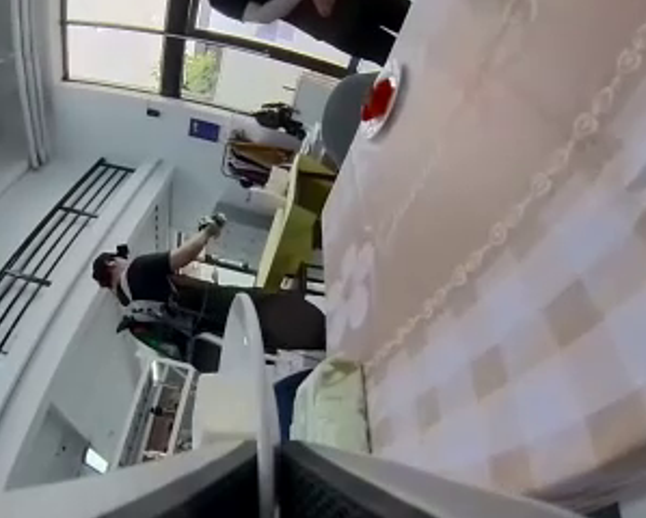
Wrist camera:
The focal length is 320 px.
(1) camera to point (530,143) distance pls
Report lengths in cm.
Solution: 22.4 centimeters
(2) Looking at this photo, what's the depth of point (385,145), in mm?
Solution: 509 millimeters
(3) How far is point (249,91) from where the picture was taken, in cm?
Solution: 413.2 centimeters
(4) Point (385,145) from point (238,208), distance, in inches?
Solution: 187.2 inches
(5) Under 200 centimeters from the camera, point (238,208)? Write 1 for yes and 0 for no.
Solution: 0
